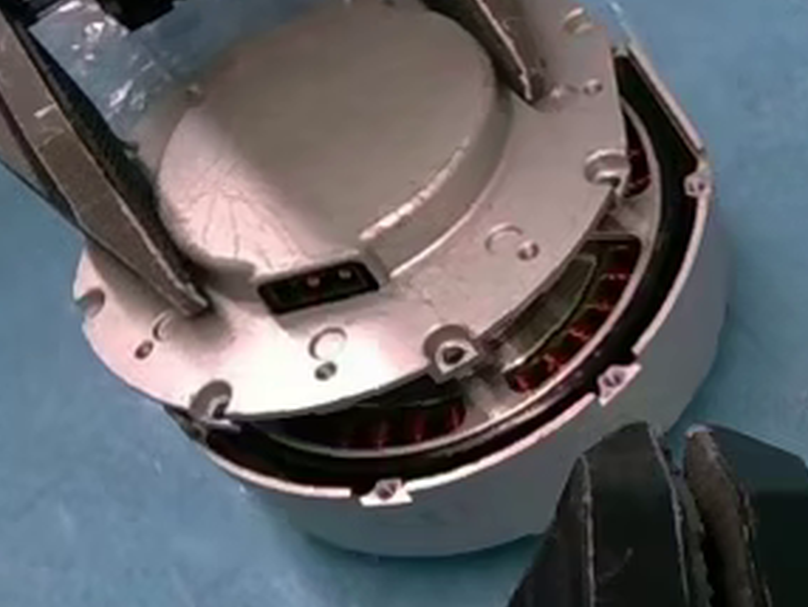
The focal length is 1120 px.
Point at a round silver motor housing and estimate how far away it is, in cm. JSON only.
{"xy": [464, 278], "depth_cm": 15.3}
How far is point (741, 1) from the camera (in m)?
0.220
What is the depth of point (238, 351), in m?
0.157
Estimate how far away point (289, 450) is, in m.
0.161
